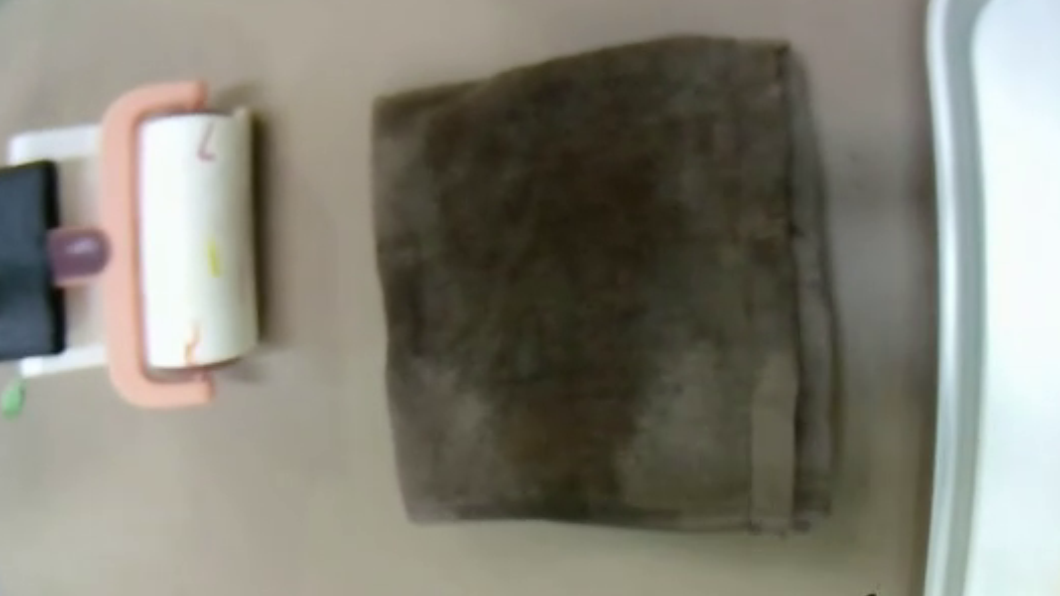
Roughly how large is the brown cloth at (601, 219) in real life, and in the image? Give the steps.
True size ≈ 16.5 cm
Edge pixels: (588, 51), (625, 525)
Size in pixels = √((625 − 588)² + (525 − 51)²) = 475 px
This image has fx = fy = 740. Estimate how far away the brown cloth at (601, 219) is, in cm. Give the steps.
Distance from the camera = focal length × true size ÷ size in pixels = 740 × 16.5 ÷ 475 = 25.7 cm
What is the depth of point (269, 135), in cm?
28.8
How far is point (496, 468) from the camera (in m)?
0.268
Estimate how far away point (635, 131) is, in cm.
22.7
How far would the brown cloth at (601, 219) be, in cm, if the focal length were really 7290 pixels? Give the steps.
Distance from the camera = focal length × true size ÷ size in pixels = 7290 × 16.5 ÷ 475 = 253.2 cm
